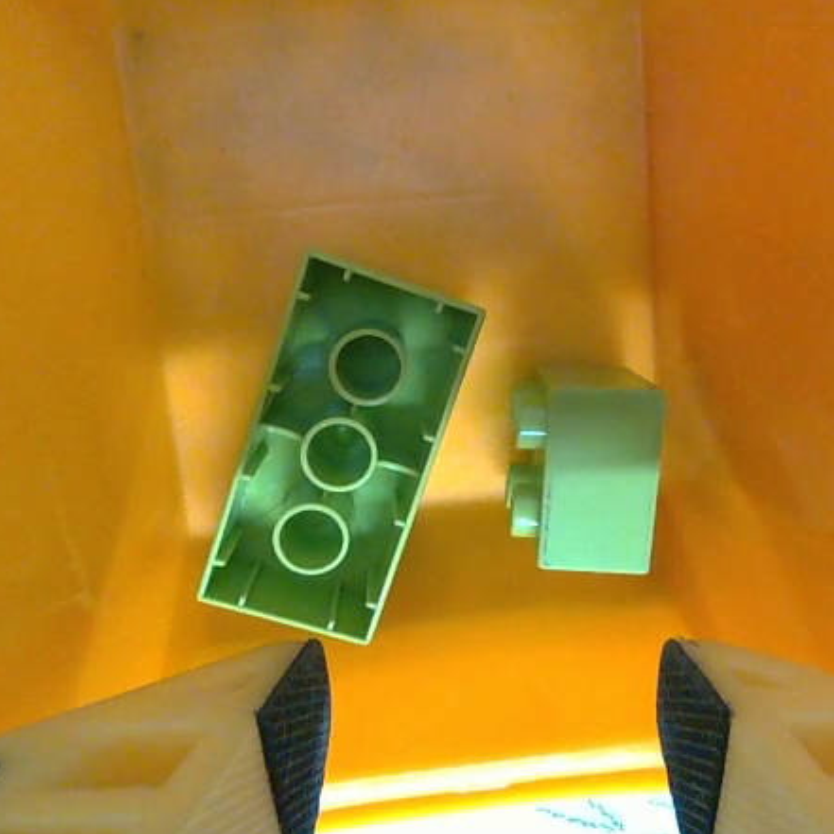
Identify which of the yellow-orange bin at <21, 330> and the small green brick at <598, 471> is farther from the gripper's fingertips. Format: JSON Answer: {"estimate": "yellow-orange bin"}
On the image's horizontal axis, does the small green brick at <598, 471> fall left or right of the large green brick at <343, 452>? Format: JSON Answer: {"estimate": "right"}
